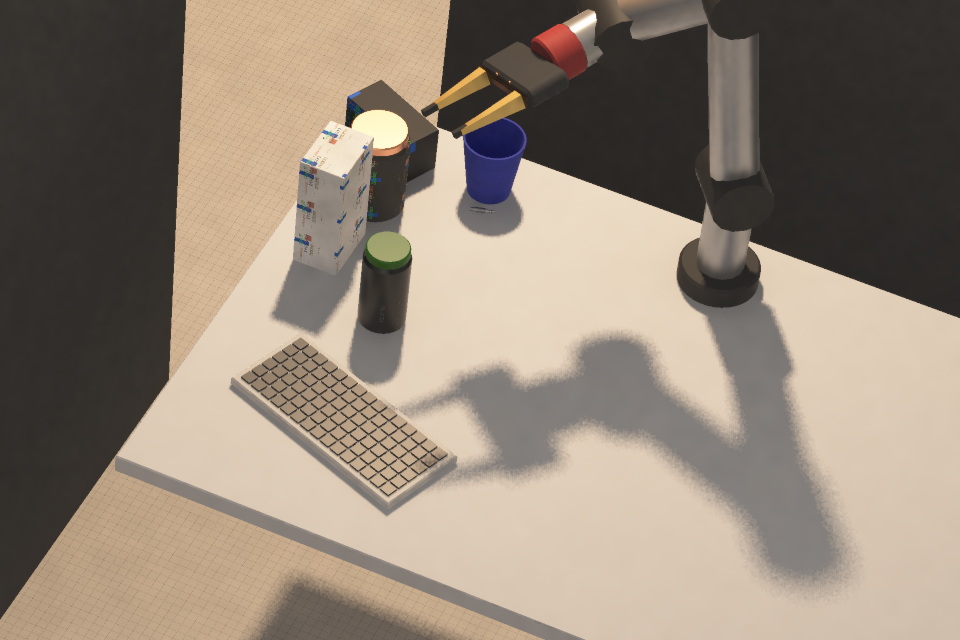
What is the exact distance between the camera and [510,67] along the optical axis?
17.736 feet

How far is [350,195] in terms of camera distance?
5.581 meters

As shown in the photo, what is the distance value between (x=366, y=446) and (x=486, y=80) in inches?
20.13

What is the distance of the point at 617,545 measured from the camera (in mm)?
5357

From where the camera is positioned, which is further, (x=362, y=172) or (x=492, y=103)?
(x=492, y=103)

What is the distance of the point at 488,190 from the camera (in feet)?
18.890

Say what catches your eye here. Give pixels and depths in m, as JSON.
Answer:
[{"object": "cup", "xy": [493, 160], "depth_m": 5.703}, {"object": "keyboard", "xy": [344, 420], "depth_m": 5.447}]

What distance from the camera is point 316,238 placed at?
5.623 m

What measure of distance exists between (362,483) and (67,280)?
2.390 ft

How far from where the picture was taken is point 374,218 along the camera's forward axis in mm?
5724

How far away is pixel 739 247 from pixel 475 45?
30.35 inches

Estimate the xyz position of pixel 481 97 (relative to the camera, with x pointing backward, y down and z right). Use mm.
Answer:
(-6297, -343, 2)

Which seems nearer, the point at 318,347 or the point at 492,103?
the point at 318,347

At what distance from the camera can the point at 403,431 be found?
214.31 inches

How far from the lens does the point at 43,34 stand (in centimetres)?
544.7

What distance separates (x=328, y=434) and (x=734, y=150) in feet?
2.182

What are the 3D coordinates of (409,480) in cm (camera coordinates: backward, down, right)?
(-538.3, 21.1, -9.3)
